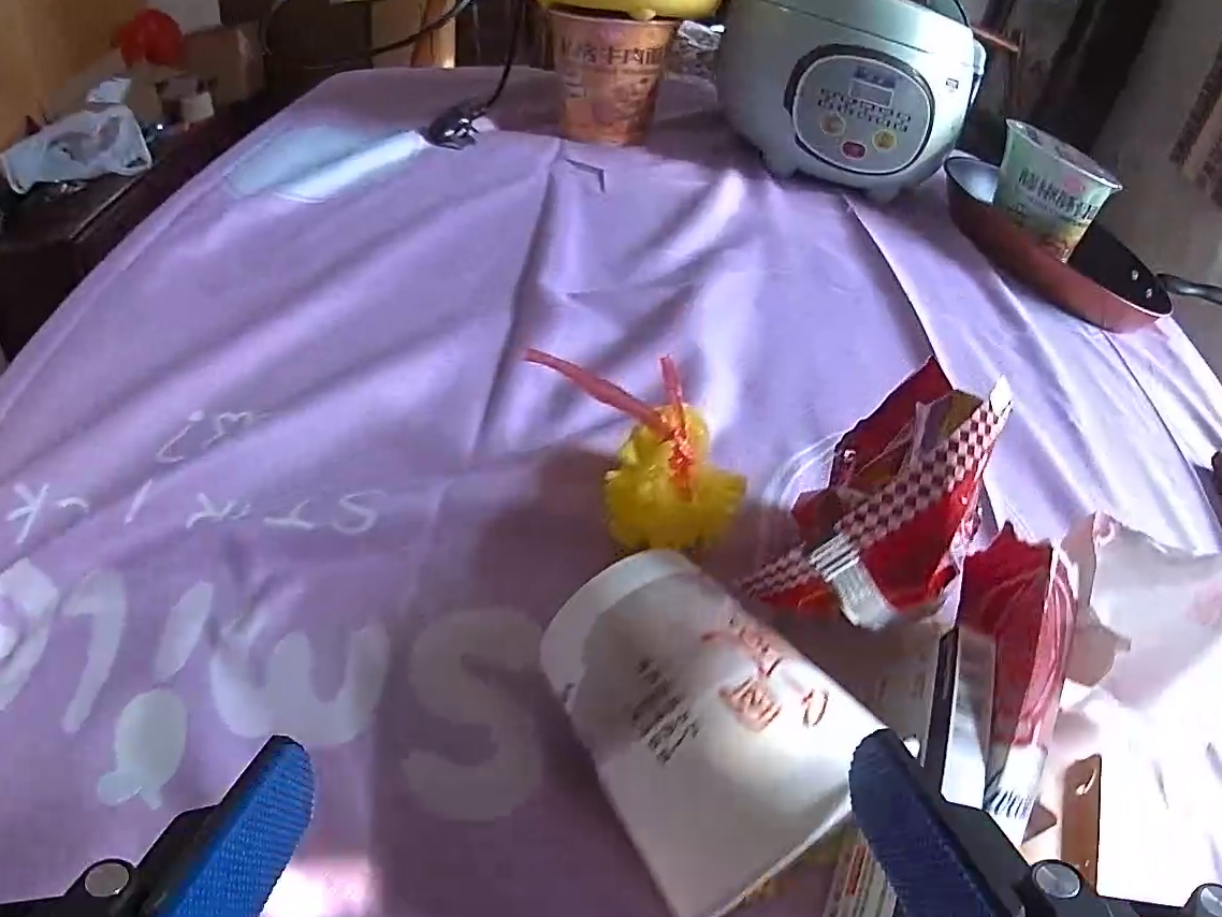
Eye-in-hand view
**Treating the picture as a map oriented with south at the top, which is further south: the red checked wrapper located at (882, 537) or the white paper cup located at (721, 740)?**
the red checked wrapper

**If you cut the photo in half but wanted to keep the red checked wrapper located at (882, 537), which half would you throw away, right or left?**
left

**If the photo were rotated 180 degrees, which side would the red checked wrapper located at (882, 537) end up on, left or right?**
left

